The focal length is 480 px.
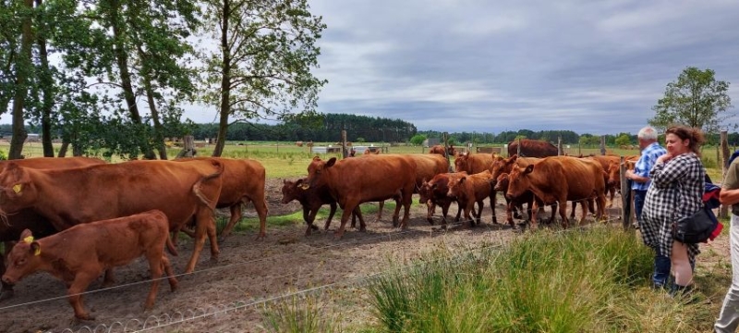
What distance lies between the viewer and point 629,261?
20.9 feet

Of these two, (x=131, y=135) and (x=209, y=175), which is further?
(x=131, y=135)

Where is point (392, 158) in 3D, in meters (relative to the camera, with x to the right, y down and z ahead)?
(0.56, -0.19, 11.82)

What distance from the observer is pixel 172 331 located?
4.84m

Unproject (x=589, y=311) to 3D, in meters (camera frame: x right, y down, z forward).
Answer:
(2.04, 1.34, 4.46)

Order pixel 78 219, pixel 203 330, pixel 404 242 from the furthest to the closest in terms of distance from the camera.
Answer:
pixel 404 242, pixel 78 219, pixel 203 330

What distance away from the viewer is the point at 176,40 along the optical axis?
34.5 ft

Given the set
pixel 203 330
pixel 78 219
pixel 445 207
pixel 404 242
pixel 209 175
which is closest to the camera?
pixel 203 330

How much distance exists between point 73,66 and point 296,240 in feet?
17.7

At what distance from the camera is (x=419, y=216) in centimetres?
1348

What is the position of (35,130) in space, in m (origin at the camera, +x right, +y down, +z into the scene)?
(-6.70, -0.71, 9.66)

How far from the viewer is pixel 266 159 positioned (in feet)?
123

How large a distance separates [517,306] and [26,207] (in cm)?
599

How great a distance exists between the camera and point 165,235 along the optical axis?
6133 mm

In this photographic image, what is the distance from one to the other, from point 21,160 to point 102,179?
2559 mm

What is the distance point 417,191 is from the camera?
13.9 metres

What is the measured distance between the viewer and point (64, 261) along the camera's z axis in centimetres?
531

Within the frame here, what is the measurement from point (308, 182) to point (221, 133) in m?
5.46

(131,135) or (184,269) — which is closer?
(184,269)

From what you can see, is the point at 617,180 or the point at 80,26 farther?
the point at 617,180

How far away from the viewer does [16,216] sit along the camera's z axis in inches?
256

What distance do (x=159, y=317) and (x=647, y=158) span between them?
6.48m

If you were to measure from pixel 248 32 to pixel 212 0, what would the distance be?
135 cm
